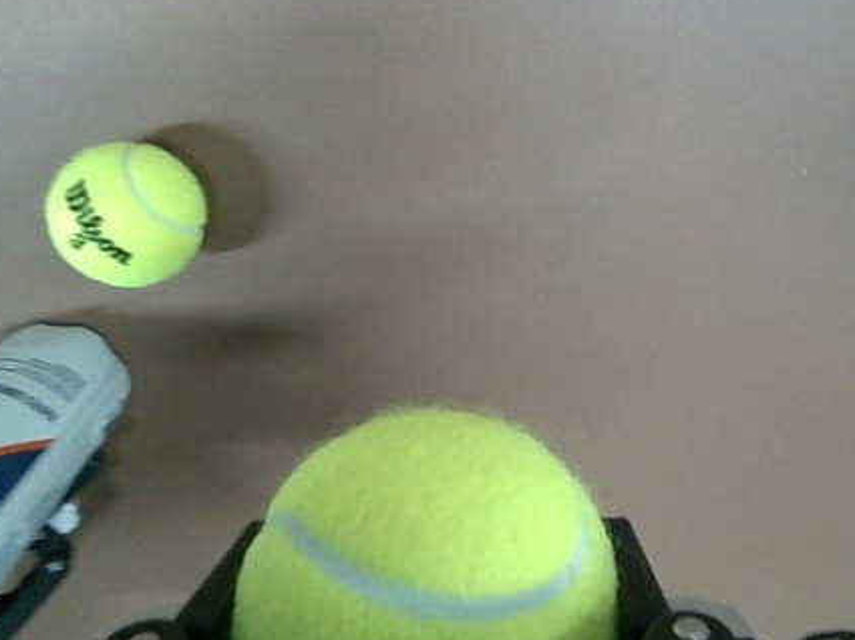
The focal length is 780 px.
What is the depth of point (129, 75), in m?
0.371
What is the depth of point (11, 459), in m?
0.343
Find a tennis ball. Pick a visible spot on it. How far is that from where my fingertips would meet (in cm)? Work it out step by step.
Where the fingertips would meet: pixel (438, 548), depth ~ 16.4 cm
Tennis ball: pixel (425, 592), depth ~ 11.2 cm
Ahead = object depth - fingertip depth = 11.2 - 16.4 = -5.2 cm
Right of the fingertips ~ 0.2 cm
Down from the fingertips ~ -1.2 cm
Straight-line distance = sqrt(ahead**2 + right**2 + down**2) = sqrt((-5.2)**2 + 0.2**2 + (-1.2)**2) = 5.3 cm
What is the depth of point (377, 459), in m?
0.131
